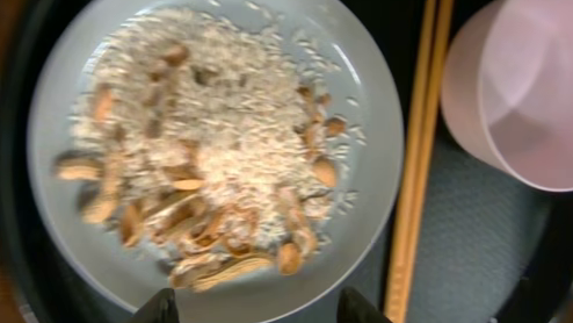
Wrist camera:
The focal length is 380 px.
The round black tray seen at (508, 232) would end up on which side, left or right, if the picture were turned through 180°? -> Left.
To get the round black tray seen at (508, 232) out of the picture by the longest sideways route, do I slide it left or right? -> Left.
